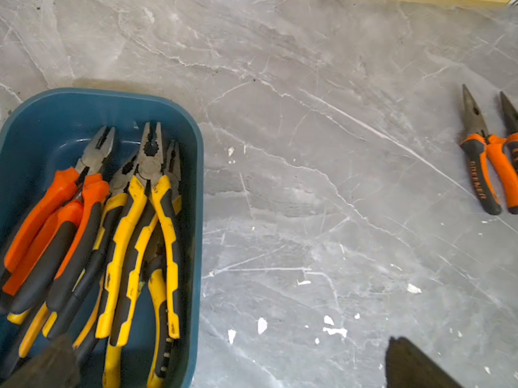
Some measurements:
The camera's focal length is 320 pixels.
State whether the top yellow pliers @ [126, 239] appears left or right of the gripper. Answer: left
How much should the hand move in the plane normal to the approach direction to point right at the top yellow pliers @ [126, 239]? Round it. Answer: left: 0.08 meters, then down: 0.08 meters
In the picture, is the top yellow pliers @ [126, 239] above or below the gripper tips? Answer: above
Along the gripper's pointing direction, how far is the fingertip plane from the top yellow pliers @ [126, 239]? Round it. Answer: 0.15 meters
